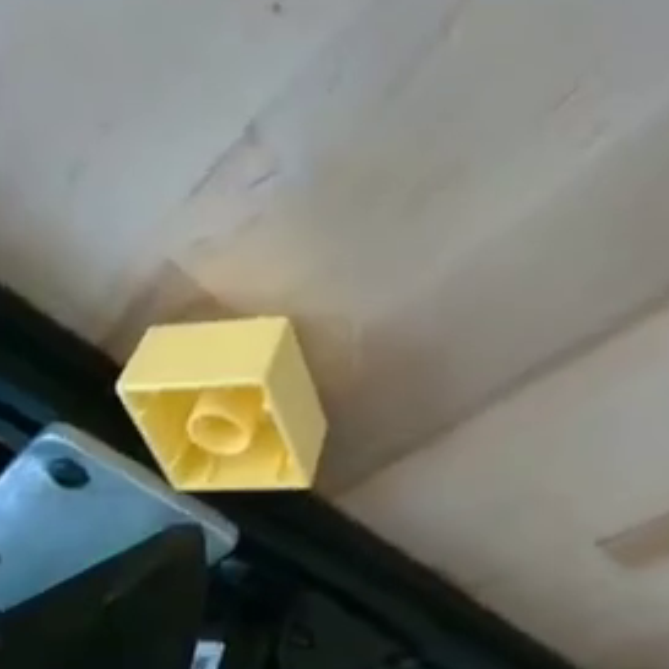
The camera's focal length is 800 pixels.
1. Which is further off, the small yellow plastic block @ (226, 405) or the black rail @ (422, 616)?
the black rail
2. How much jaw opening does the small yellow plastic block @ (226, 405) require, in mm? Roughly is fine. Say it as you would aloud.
thirty-nine millimetres
